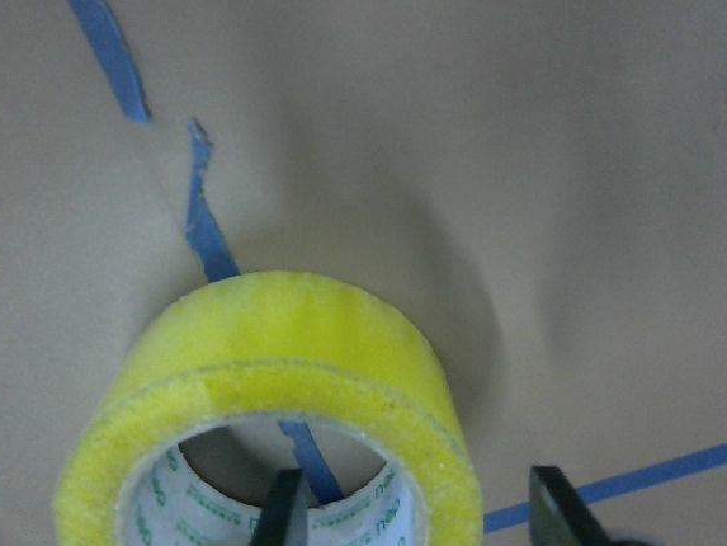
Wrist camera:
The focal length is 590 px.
Query: which is deeper the surface at (717,518) or the surface at (71,145)
Result: Looks like the surface at (717,518).
Query: Tell me whether the surface at (344,281) is closer to the camera than the surface at (117,61).
Result: No.
Query: How far apart, point to point, are the surface at (344,281) and the surface at (71,145)?
Result: Somewhere around 8.4 centimetres.
Query: Where along the depth axis is the surface at (582,414), counting from the camera?
Result: 20.5 centimetres, roughly.
Query: Estimate the camera's range to the surface at (438,249).
Result: I'd say 17.7 centimetres.
Query: Depth to the surface at (355,514), please.
Result: Close to 20.2 centimetres.
Query: Measure the surface at (438,249) to the surface at (355,514), straight line.
Result: 9.7 centimetres
